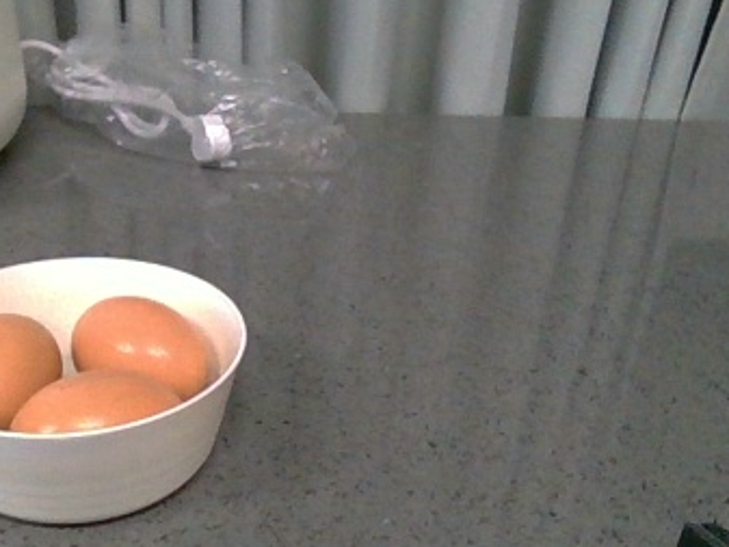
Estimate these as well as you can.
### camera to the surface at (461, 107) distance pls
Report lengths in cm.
77.5 cm.

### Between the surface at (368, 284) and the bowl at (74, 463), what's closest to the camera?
The bowl at (74, 463).

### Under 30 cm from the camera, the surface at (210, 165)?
No.

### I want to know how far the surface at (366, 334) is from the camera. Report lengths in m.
0.398 m.

